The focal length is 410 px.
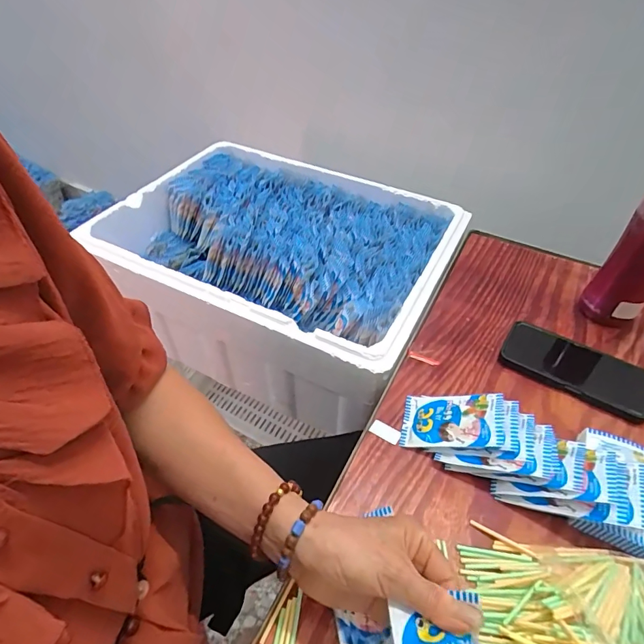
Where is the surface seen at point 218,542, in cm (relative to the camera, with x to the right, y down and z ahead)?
(-12.7, 27.1, 50.9)

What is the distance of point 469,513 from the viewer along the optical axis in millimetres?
395

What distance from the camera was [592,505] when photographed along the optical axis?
0.36 meters

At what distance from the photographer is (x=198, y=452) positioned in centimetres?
33.9

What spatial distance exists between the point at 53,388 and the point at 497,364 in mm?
476

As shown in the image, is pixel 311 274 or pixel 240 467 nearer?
pixel 240 467

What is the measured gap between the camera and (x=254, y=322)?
0.56 metres

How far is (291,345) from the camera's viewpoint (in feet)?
1.83

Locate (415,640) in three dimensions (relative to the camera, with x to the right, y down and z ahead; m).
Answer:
(0.058, 0.199, 0.259)

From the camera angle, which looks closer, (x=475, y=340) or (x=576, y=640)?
(x=576, y=640)

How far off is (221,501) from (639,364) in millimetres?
531

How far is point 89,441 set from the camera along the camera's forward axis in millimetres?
215

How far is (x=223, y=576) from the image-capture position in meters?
0.50

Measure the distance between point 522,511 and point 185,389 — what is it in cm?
33.8

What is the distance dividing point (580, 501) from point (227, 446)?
1.016 ft

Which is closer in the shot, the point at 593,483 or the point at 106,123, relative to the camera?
the point at 593,483

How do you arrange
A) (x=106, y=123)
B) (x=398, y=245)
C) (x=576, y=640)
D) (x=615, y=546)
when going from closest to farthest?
(x=576, y=640)
(x=615, y=546)
(x=398, y=245)
(x=106, y=123)

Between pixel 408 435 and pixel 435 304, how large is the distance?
22.7 cm

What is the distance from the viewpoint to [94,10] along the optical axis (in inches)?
41.00

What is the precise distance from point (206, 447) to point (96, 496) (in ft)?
0.38

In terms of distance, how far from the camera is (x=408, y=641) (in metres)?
0.26

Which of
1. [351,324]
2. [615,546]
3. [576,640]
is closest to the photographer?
[576,640]

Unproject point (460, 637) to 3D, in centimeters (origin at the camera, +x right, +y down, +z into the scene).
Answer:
(8.6, 19.5, 25.6)
